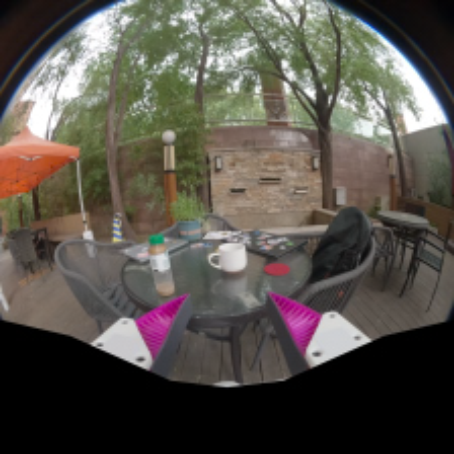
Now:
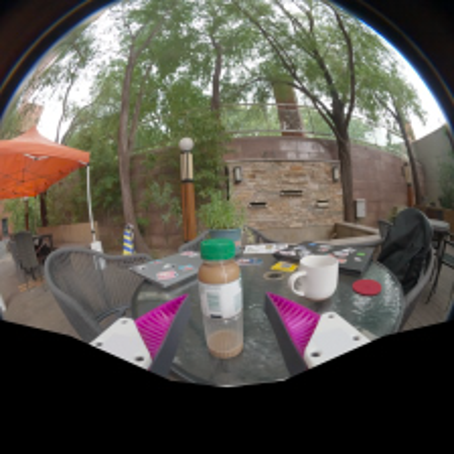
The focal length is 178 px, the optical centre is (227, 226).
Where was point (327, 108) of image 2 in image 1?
[311, 99]
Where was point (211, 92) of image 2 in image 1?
[196, 82]
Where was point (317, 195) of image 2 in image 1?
[295, 183]
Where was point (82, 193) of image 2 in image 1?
[72, 186]
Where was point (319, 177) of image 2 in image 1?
[298, 165]
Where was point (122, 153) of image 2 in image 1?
[110, 146]
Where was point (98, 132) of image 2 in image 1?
[86, 125]
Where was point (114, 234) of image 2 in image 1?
[104, 222]
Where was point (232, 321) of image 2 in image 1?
[163, 274]
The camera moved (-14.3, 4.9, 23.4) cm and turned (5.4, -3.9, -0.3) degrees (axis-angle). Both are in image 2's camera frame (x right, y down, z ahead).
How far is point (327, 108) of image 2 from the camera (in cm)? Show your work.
In image 1: (311, 99)
Lens distortion: too large to triangulate
Depth ≈ 306.5 cm
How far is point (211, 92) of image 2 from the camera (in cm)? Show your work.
In image 1: (196, 82)
Lens distortion: too large to triangulate
Depth ≈ 306.2 cm
